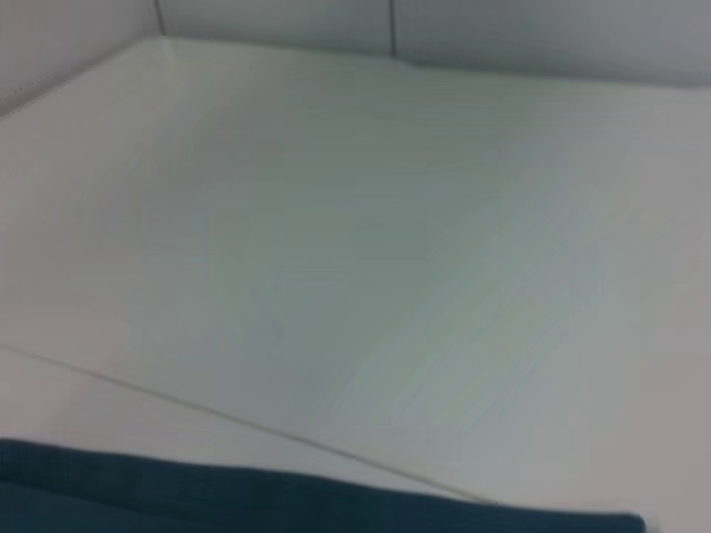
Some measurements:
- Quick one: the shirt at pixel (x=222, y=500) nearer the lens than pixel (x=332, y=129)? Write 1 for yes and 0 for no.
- 1
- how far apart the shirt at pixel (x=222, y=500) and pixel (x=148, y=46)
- approximately 840 mm
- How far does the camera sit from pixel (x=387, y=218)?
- approximately 575 mm
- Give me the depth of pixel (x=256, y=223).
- approximately 582 mm
